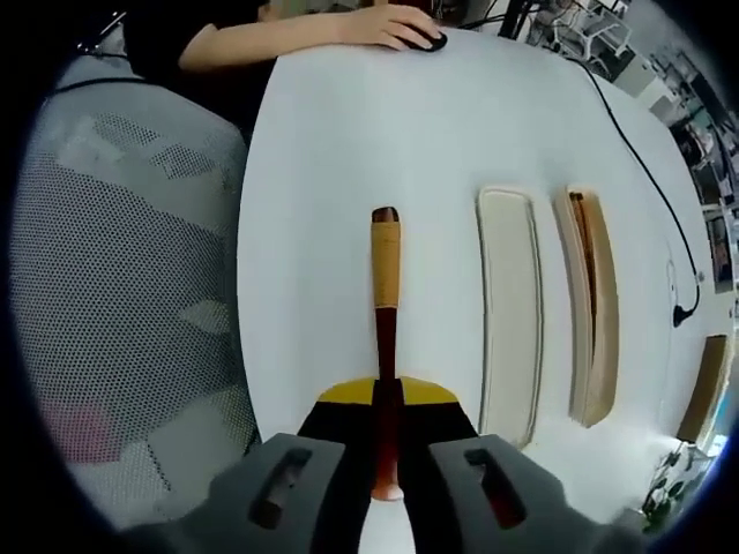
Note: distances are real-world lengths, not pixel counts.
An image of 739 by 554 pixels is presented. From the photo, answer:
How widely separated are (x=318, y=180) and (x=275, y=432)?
0.736 ft

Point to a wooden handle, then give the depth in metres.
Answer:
(385, 294), 0.124 metres

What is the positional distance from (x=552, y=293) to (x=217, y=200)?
34.9cm

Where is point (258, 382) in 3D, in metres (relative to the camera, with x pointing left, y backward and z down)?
(0.104, -0.170, 0.095)

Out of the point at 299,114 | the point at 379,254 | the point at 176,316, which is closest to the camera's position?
the point at 379,254

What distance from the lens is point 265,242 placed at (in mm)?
189

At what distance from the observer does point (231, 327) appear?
0.683ft

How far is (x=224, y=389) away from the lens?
6.96 inches

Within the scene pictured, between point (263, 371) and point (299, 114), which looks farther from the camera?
point (299, 114)

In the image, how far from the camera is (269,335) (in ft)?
0.579

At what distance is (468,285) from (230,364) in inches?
9.09

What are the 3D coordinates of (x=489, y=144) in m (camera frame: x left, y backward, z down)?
(-0.106, -0.201, -0.123)

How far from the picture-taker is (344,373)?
6.74 inches

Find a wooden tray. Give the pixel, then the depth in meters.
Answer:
[590,306], 0.156 meters

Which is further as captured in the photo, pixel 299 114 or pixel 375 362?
pixel 299 114

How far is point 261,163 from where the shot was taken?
0.203 meters

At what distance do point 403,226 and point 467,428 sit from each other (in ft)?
0.495

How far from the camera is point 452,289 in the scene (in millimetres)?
180

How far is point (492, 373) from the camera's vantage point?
168 mm
